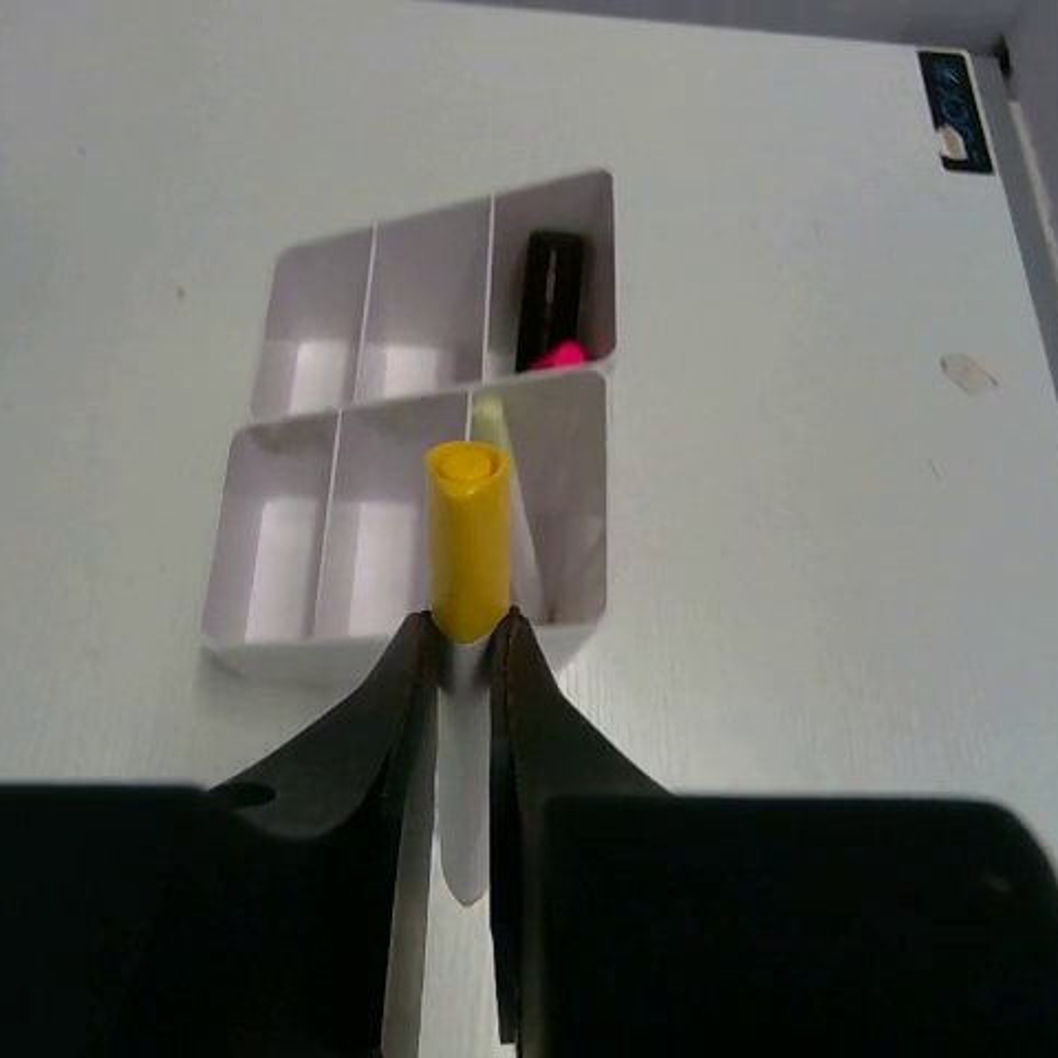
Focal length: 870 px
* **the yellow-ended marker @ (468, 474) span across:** 1.2 cm.
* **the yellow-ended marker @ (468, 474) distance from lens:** 12.2 cm.
